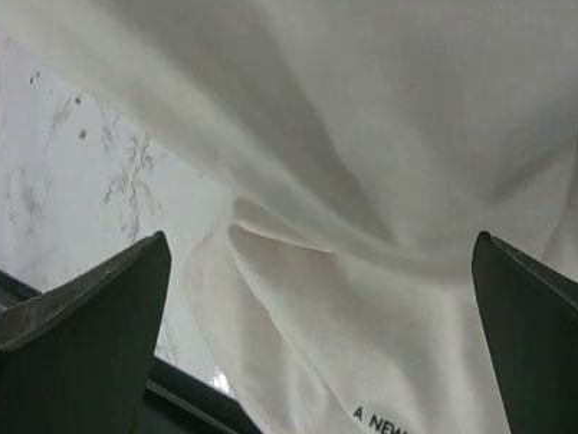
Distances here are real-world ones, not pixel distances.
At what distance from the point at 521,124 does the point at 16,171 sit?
45.1cm

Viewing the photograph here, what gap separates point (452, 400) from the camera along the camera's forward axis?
230 millimetres

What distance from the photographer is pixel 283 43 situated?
0.685 ft

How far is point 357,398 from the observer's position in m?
0.237

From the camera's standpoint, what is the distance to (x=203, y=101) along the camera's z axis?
8.05 inches

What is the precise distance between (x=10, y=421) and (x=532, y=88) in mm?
175

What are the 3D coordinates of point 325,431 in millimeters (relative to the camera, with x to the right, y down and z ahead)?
(18, 104, 281)

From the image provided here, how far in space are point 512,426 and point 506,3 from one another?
136 mm

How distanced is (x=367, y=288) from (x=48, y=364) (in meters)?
0.169

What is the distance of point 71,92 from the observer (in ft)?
1.389

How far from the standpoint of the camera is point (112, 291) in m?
0.115

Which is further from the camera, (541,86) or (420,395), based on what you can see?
(420,395)

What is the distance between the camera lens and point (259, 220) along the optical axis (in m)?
0.245

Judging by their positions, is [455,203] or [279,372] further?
[279,372]

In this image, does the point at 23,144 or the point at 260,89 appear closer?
the point at 260,89

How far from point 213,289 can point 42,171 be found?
229 mm

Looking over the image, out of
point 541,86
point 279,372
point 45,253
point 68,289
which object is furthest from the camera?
point 45,253

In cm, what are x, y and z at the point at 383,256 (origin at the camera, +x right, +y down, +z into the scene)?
(3.8, 1.6, 22.6)

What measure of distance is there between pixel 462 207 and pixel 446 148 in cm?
2.3

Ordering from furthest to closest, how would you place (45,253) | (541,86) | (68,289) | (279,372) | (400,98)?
(45,253)
(279,372)
(400,98)
(541,86)
(68,289)

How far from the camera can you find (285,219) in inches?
9.06

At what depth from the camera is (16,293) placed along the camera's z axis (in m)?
0.537

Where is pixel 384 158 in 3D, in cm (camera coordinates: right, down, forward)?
(3.7, -2.2, 21.2)
